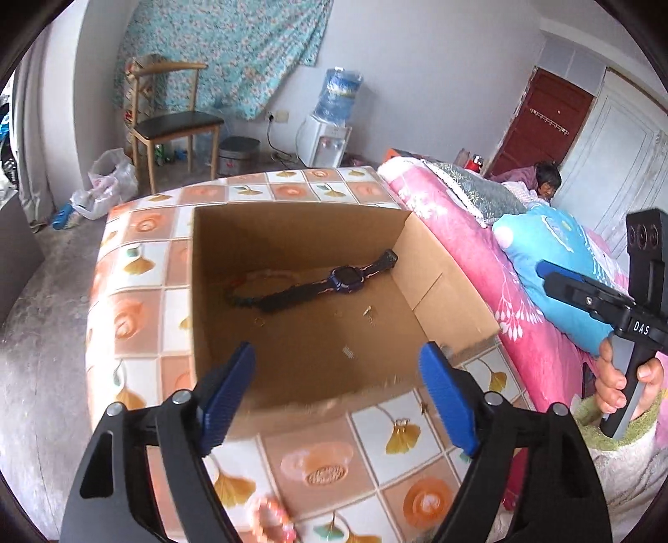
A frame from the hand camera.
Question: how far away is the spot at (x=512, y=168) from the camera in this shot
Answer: approximately 2.184 m

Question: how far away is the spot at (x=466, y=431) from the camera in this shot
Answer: approximately 0.061 m

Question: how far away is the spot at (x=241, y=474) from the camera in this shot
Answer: approximately 0.180 m

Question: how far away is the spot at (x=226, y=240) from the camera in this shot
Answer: approximately 0.286 m

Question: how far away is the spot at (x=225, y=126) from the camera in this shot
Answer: approximately 1.319 m

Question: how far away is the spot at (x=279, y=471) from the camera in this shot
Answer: approximately 0.193 m

